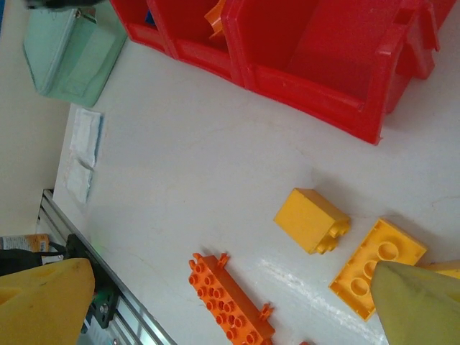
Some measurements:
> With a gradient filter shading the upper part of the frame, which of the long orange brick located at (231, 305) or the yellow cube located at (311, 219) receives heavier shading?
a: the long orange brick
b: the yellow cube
b: the yellow cube
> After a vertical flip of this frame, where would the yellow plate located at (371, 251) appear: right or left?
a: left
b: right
b: right
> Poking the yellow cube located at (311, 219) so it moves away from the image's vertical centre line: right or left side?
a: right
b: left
b: left
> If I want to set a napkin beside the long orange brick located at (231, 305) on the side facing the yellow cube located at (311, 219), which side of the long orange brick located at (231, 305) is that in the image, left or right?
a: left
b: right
b: right
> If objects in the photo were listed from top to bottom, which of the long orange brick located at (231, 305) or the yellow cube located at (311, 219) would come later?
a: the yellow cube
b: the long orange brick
b: the long orange brick
